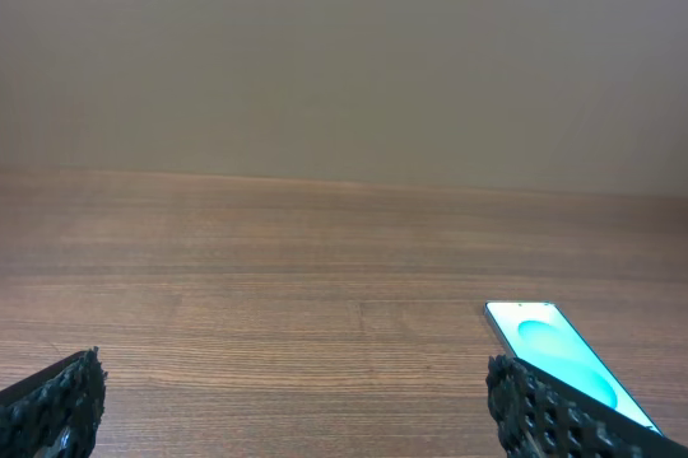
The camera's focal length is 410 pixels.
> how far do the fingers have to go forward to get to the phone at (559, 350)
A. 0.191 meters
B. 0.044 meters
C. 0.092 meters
A.
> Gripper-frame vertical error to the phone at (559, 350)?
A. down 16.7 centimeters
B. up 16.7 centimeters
A.
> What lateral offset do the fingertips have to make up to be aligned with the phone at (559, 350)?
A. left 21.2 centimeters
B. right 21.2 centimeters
B.
